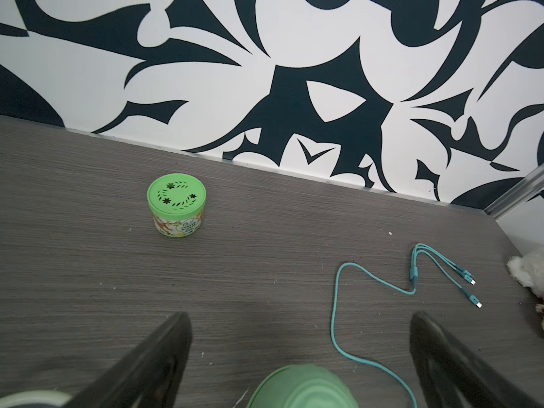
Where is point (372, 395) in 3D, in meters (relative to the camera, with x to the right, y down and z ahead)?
(0.119, 0.211, 0.264)

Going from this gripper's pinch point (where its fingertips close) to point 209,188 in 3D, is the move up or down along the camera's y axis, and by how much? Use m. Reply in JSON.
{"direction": "up", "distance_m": 0.072}

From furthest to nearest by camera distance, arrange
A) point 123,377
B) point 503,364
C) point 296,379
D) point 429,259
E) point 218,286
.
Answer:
point 429,259 > point 503,364 > point 218,286 > point 296,379 > point 123,377

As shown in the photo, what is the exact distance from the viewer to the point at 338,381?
6.78 inches

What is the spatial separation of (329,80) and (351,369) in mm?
402

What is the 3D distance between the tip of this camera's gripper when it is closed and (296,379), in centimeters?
9.4

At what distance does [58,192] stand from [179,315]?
1.130ft

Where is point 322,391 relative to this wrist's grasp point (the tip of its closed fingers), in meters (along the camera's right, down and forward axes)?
(0.026, 0.075, 0.064)

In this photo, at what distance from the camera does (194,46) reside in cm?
34.2

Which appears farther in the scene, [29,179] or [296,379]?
[29,179]

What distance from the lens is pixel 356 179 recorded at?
1.759 feet

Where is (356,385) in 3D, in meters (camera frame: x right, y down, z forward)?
(0.101, 0.200, 0.267)

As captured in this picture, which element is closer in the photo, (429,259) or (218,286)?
(218,286)

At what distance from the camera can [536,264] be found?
432 mm

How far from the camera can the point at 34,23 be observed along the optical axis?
323mm

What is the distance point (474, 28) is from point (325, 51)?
0.239m

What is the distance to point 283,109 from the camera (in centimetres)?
41.3

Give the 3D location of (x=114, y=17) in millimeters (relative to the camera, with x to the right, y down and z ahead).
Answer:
(-207, -231, 319)

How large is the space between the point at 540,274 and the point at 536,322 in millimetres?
95

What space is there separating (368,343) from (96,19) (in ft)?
1.776

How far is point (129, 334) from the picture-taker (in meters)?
0.253

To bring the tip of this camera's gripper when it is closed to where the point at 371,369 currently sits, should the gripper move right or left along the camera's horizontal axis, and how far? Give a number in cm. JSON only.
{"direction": "right", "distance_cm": 11.6}

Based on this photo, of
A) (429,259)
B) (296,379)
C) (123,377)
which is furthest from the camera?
(429,259)

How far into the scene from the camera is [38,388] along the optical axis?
21.8 centimetres

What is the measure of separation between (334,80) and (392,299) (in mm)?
354

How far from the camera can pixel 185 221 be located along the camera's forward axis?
308mm

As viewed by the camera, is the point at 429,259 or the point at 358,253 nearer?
the point at 358,253
